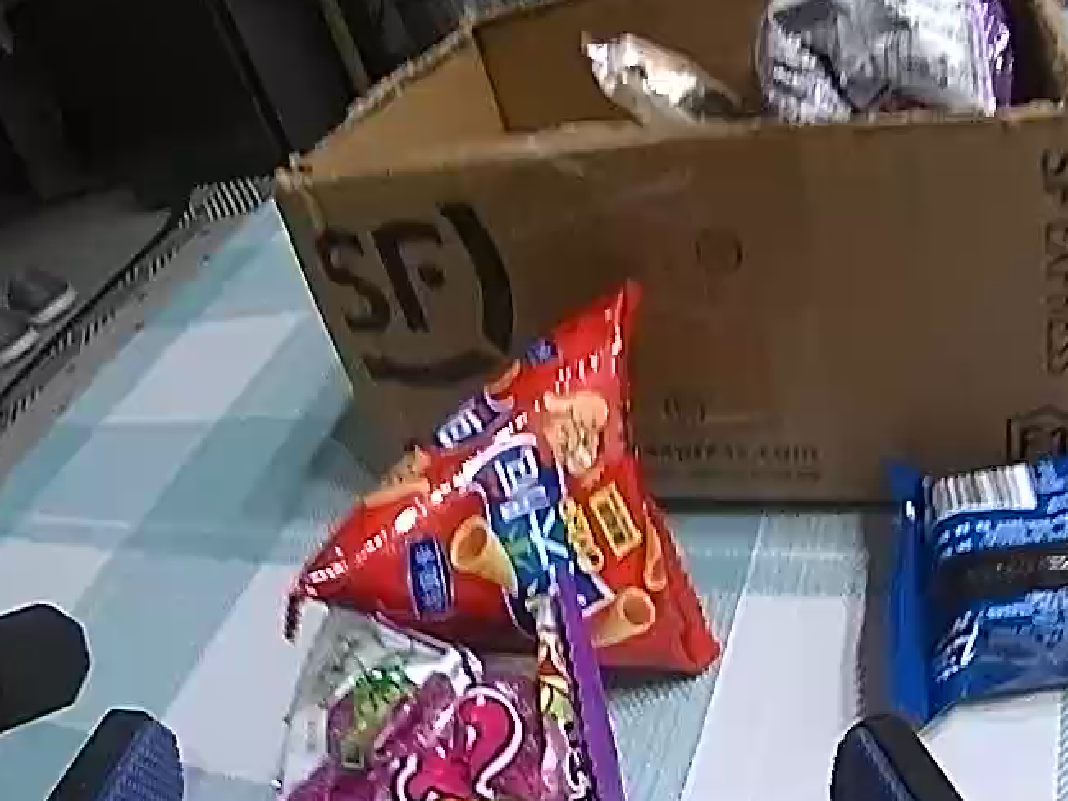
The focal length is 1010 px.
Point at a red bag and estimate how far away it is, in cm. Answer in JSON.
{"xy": [437, 553], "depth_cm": 18.1}
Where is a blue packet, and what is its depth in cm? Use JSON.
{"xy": [1055, 568], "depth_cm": 17.6}
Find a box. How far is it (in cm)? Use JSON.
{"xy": [919, 288], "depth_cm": 18.9}
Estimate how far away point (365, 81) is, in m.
2.008
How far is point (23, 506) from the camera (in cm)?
39.8
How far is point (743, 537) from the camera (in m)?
0.248
